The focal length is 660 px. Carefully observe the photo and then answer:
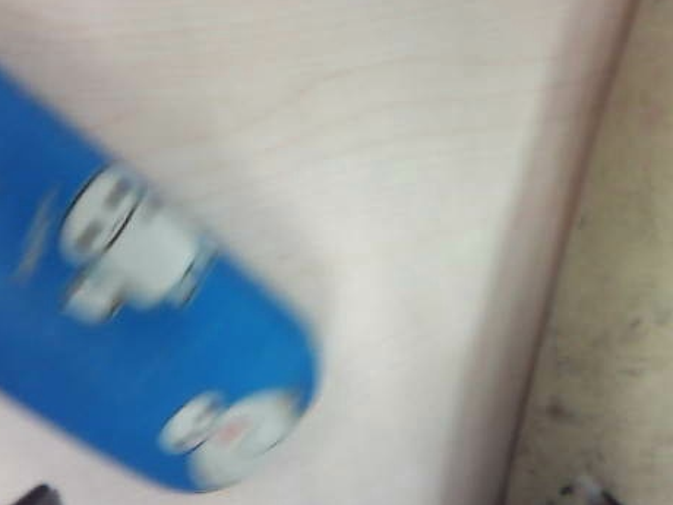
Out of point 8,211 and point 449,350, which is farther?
point 449,350

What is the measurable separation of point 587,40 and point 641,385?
0.12 metres

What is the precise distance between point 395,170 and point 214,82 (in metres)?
0.07

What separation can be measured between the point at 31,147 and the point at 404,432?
157 mm

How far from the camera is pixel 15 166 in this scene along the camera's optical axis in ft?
0.52

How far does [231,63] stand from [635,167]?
13.2cm

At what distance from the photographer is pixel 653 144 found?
0.21 m

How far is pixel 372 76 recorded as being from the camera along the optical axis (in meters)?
0.21

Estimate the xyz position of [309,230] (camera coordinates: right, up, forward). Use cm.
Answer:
(-0.9, 0.7, 21.9)

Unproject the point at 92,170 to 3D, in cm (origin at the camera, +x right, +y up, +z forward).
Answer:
(-6.0, 2.0, 16.9)

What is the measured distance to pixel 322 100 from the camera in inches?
8.31

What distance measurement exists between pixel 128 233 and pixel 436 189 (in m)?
0.11

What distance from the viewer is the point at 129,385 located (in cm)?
17.5

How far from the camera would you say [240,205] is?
0.21m

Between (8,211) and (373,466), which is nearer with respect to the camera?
(8,211)

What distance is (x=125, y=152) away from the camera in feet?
0.65

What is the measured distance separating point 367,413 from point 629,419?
3.53 inches

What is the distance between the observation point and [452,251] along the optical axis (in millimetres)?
237

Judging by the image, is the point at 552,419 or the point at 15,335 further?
the point at 552,419

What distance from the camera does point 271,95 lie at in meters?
0.21

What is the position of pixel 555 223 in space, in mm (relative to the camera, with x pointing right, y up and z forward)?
(83, 11, 247)
